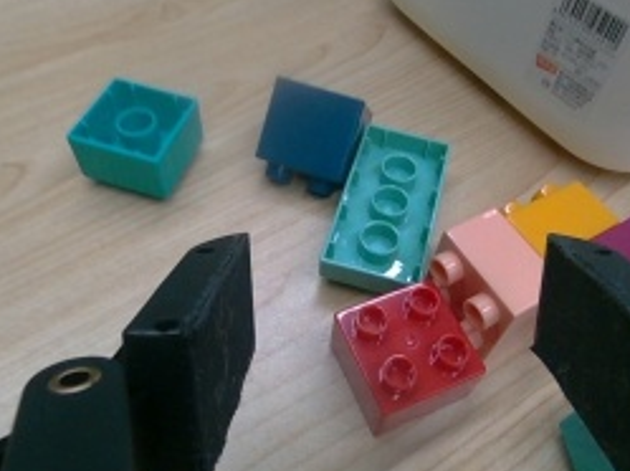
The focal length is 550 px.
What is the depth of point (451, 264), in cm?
15.4
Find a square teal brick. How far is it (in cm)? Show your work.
Location: (137, 132)
Edges: (121, 186), (148, 88)
Size in pixels = sqrt((148 - 121)**2 + (186 - 88)**2) = 102 px
Real size ~ 3.6 cm
Distance from the camera = focal length * real size / size in pixels = 550 * 3.6 / 102 = 19.4 cm
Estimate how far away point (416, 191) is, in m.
0.19
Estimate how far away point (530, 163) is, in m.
0.22
